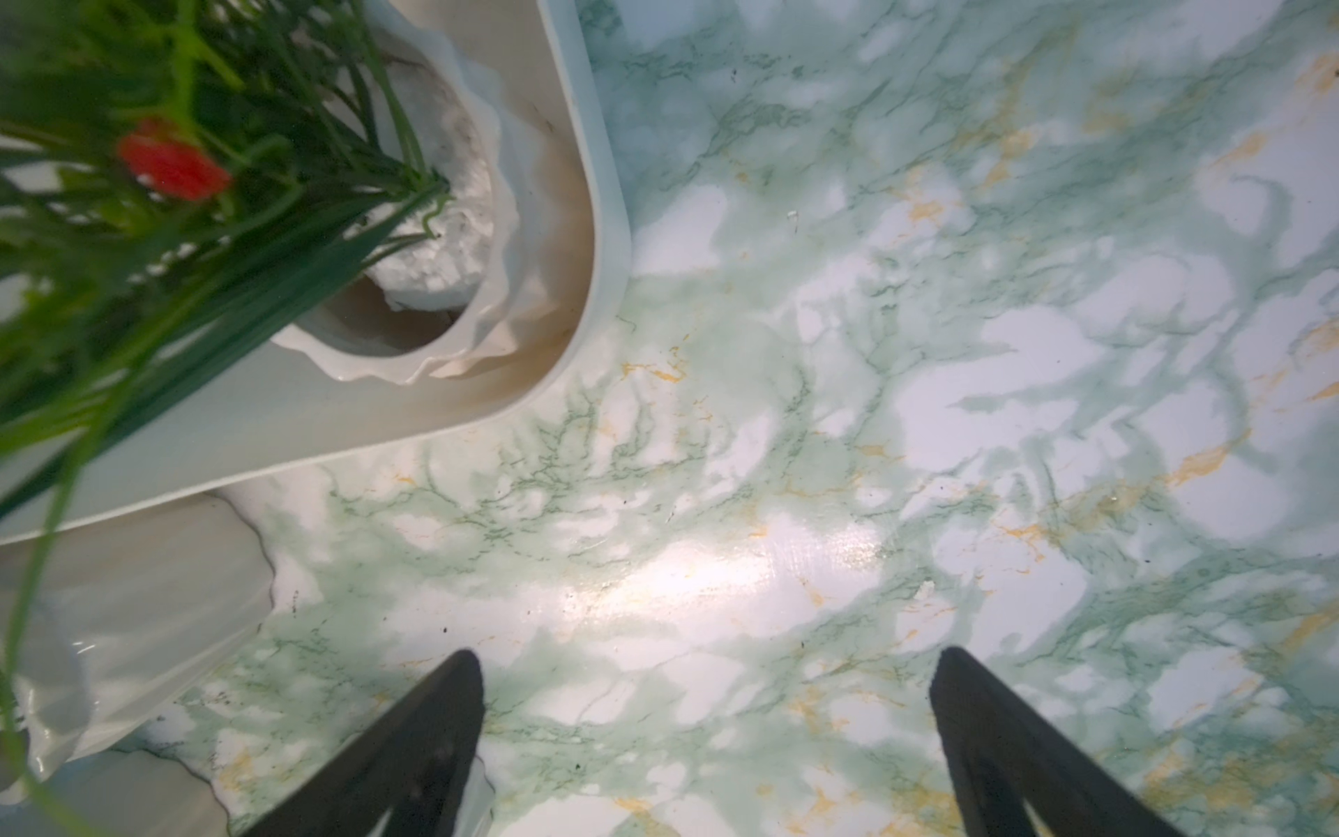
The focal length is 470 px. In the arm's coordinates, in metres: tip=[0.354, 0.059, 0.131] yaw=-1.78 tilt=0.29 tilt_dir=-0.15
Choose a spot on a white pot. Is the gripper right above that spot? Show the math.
White pot: pixel (155, 582)
Spot straight below the gripper: (702, 480)
Gap right in the image ~ -0.218 m
Gap up in the image ~ -0.031 m
Image right, in the arm's axes = (cos(yaw), sin(yaw)) = (cos(-1.78), sin(-1.78)) = (-0.208, -0.978)
Image up, in the arm's axes = (-sin(yaw), cos(yaw)) = (0.978, -0.208)
Move = gap right * image right + gap up * image up = -0.218 * (-0.208, -0.978) + (-0.031) * (0.978, -0.208) = (0.015, 0.220) m
Goal = tip + move = (0.354, 0.059) + (0.015, 0.220) = (0.369, 0.279) m
Length of the move = sqrt(0.015**2 + 0.220**2) = 0.221 m
Lined up (within 0.02 m)? 0.221 >= 0.02, so no
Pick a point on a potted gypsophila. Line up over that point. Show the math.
Potted gypsophila: pixel (220, 172)
Spot straight below the gripper: (702, 480)
Gap right in the image ~ -0.066 m
Gap up in the image ~ 0.085 m
Image right, in the arm's axes = (cos(yaw), sin(yaw)) = (cos(-1.78), sin(-1.78)) = (-0.208, -0.978)
Image up, in the arm's axes = (-sin(yaw), cos(yaw)) = (0.978, -0.208)
Move = gap right * image right + gap up * image up = -0.066 * (-0.208, -0.978) + 0.085 * (0.978, -0.208) = (0.097, 0.047) m
Goal = tip + move = (0.354, 0.059) + (0.097, 0.047) = (0.451, 0.106) m
Length of the move = sqrt(0.097**2 + 0.047**2) = 0.108 m
Lined up to begin with (within 0.02 m)? 0.108 >= 0.02, so no
